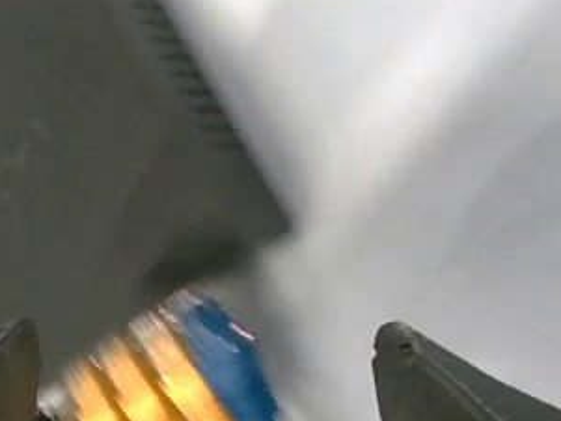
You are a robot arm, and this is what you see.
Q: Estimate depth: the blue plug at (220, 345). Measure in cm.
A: Approximately 17.8cm
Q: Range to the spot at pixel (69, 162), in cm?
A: Approximately 18.0cm
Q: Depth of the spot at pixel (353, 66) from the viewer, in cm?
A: Approximately 17.0cm
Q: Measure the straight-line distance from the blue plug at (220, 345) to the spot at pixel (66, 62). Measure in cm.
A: Approximately 7.9cm
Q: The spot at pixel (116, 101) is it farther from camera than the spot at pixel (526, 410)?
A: Yep
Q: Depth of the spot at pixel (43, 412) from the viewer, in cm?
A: Approximately 21.2cm
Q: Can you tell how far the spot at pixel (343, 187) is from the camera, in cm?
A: Approximately 17.5cm
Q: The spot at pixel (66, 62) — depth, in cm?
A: Approximately 17.6cm
